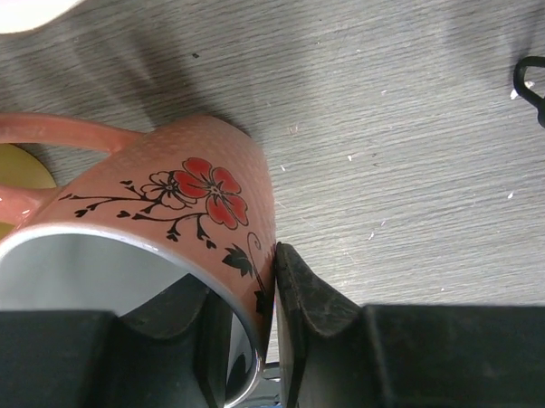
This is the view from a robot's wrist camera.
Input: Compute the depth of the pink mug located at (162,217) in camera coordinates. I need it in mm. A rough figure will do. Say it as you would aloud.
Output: ninety-five millimetres
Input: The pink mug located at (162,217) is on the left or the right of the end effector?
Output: left
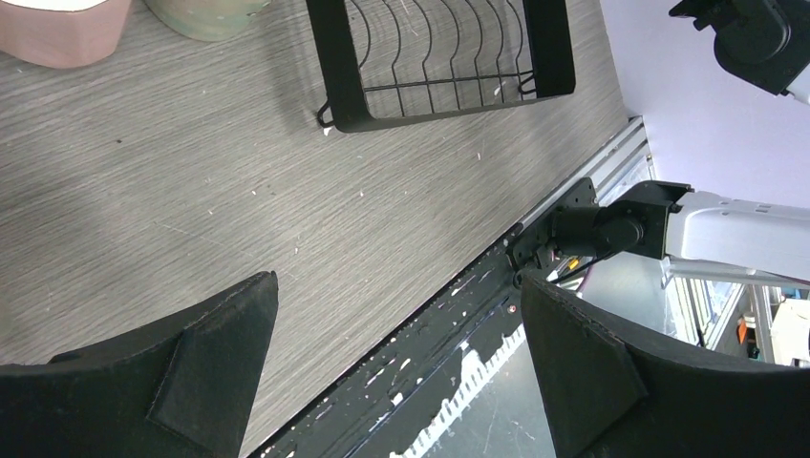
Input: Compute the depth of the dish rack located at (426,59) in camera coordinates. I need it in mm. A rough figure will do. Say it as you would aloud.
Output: four hundred ten millimetres
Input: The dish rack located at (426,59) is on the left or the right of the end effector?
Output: right
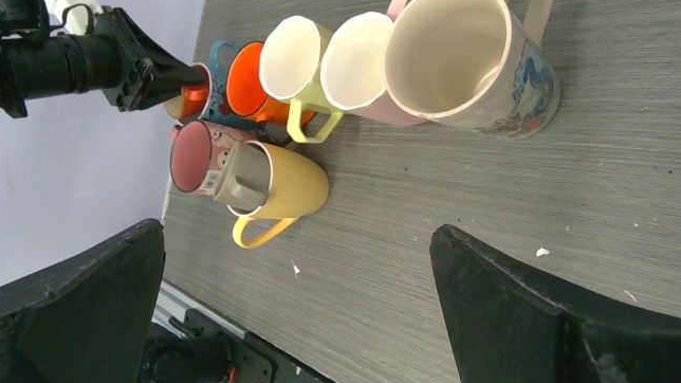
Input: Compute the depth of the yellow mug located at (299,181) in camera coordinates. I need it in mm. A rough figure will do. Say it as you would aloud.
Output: four hundred eighty-five millimetres
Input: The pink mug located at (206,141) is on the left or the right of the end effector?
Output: left
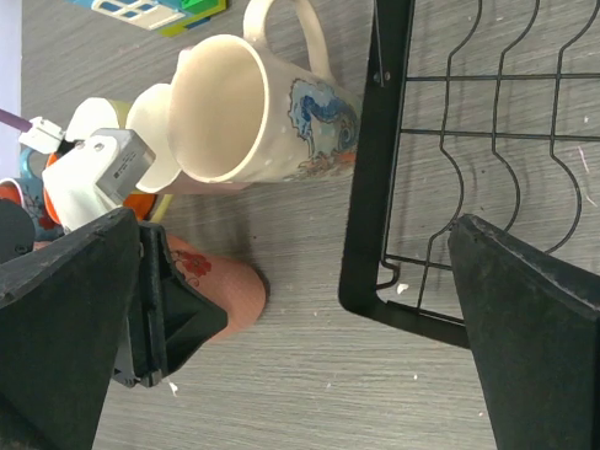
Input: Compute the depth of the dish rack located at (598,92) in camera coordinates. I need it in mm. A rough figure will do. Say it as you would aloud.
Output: three hundred twenty-five millimetres
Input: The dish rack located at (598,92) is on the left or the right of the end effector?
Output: right
